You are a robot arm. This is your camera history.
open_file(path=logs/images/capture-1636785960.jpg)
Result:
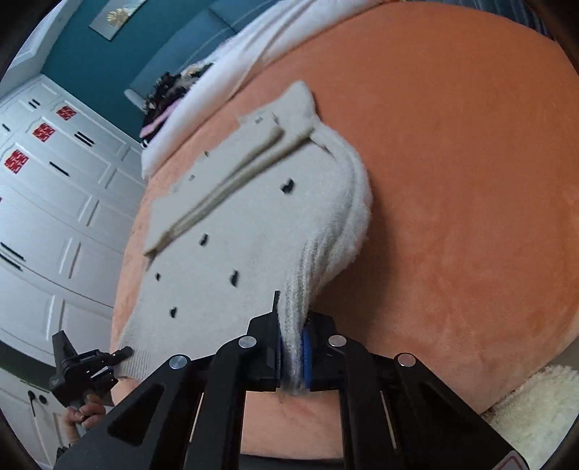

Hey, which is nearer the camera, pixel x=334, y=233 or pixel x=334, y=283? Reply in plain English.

From the camera's viewpoint, the closer of pixel x=334, y=233 and pixel x=334, y=283 is pixel x=334, y=233.

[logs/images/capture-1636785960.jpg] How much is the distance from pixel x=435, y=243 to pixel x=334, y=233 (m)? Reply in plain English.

A string stretched from pixel x=435, y=243 to pixel x=334, y=233 would measure 0.084 meters.

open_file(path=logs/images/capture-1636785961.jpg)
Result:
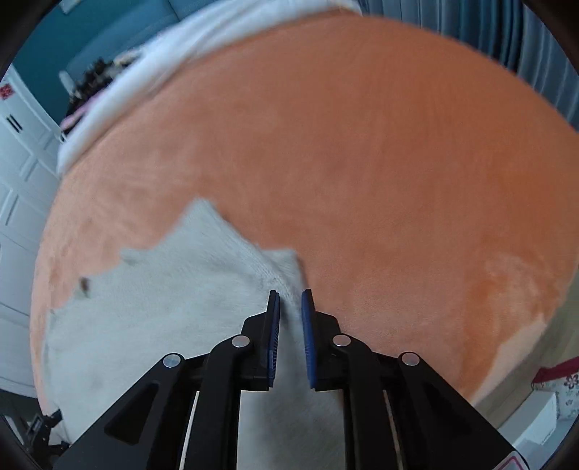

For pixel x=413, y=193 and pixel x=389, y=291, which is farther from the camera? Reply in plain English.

In terms of distance to the camera, between pixel x=413, y=193 and pixel x=389, y=291 the larger belongs to pixel x=413, y=193.

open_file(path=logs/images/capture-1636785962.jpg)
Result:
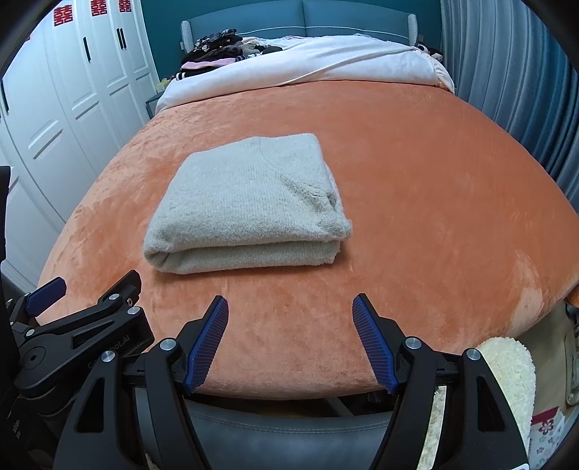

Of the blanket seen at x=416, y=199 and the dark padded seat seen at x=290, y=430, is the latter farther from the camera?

No

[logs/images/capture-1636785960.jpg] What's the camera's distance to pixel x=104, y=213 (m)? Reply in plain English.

Pixel x=104, y=213 is at a depth of 1.232 meters.

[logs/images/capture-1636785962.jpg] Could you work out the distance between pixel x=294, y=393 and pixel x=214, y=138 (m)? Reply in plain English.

Going straight from pixel x=294, y=393 to pixel x=214, y=138 covers 0.590 meters.

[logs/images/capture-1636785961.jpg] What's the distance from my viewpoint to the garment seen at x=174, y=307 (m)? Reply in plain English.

As far as I can tell, the garment seen at x=174, y=307 is 0.158 meters from the camera.

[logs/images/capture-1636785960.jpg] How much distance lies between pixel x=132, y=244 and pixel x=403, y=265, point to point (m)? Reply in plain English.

Taking depth into account, pixel x=132, y=244 and pixel x=403, y=265 are 0.833 meters apart.

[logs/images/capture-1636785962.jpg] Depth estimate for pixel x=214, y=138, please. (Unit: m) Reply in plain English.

The z-distance from the camera to pixel x=214, y=138 is 0.528 meters.

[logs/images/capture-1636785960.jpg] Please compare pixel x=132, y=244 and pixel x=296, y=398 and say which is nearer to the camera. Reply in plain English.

Looking at pixel x=132, y=244 and pixel x=296, y=398, what sits nearer the lens is pixel x=296, y=398.

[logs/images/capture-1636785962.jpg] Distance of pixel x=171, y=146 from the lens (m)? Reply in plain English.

Looking through the camera, pixel x=171, y=146 is about 0.536 meters away.

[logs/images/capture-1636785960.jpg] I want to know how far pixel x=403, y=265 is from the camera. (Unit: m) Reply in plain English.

As far as I can tell, pixel x=403, y=265 is 0.153 meters from the camera.

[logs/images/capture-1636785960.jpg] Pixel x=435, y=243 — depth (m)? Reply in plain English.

The distance between the lens and pixel x=435, y=243 is 0.143 meters.

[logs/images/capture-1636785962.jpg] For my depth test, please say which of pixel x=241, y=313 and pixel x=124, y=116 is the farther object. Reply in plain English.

Between pixel x=124, y=116 and pixel x=241, y=313, the one that lies farther from the camera is pixel x=124, y=116.

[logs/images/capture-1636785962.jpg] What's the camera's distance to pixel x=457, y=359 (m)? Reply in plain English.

The distance between the lens and pixel x=457, y=359 is 0.065 meters.

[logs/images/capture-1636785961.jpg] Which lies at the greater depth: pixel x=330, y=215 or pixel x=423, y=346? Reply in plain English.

Of pixel x=330, y=215 and pixel x=423, y=346, the one with the larger depth is pixel x=330, y=215.

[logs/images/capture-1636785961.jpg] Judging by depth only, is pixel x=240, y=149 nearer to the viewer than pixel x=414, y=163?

No

